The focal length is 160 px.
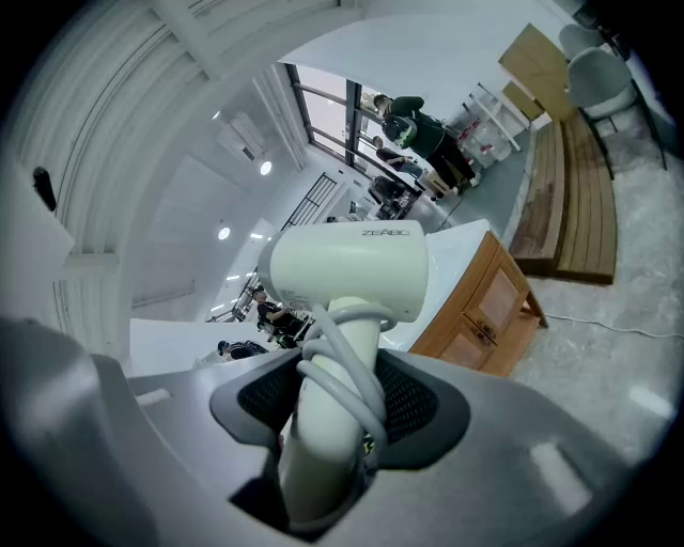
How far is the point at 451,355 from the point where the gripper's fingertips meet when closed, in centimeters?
54.8

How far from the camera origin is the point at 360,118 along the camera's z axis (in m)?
2.844

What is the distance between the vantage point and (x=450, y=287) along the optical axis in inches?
16.79

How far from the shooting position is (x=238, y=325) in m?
4.146

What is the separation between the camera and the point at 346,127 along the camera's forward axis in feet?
10.693

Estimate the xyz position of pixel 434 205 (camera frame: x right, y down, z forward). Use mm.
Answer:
(1660, -1078, 2460)

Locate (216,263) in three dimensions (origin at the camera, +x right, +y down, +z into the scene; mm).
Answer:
(-5199, -181, 5891)

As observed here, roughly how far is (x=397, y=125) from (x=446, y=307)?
6.254 ft

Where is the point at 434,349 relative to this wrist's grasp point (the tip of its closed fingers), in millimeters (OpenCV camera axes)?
(305, 204, 321)

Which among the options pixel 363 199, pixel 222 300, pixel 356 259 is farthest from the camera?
pixel 222 300

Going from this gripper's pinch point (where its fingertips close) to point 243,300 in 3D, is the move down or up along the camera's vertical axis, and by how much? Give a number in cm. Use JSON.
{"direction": "down", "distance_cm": 149.2}

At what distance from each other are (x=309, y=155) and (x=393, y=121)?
5.173 m

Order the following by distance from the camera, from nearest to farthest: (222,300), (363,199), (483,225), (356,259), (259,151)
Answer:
(356,259) < (483,225) < (259,151) < (363,199) < (222,300)

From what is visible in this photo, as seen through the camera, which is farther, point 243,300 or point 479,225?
point 243,300

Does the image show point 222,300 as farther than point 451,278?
Yes

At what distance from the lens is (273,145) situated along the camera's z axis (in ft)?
14.986

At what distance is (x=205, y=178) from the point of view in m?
3.669

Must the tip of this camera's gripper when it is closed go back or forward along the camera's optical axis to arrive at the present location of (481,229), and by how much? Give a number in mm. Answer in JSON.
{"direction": "forward", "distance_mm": 307}

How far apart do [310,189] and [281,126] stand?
2645 millimetres

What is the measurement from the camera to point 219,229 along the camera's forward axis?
5212mm

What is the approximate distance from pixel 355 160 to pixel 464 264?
5.483 metres

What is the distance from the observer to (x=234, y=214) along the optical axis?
17.715ft

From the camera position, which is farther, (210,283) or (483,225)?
(210,283)

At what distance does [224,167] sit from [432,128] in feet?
18.198

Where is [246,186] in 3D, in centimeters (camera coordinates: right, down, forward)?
(-338.9, -298.2, 507.4)

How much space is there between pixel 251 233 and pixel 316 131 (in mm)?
4760

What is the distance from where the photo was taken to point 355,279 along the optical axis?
0.087 m
